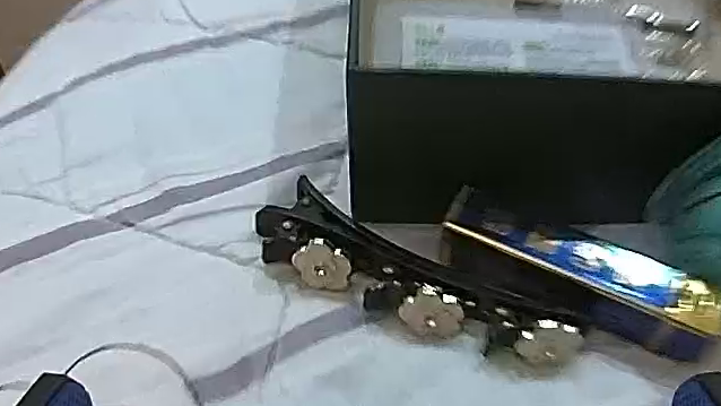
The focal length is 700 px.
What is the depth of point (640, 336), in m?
0.171
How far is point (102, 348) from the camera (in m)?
0.168
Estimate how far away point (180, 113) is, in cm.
22.8
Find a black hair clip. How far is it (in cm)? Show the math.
Location: (307, 236)
Endpoints: (262, 209), (564, 362)
Size in the image = √((564 - 262)² + (362 - 209)²) = 339 px
True size ≈ 9.1 cm
Distance from the camera = focal length · true size / size in the image = 700 · 9.1 / 339 = 18.8 cm
